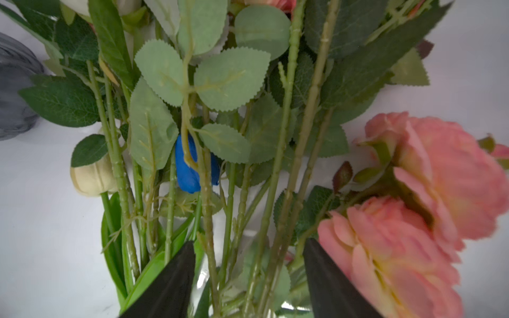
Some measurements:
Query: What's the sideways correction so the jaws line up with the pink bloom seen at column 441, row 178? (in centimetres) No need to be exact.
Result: 8cm right to line up with the pink bloom seen at column 441, row 178.
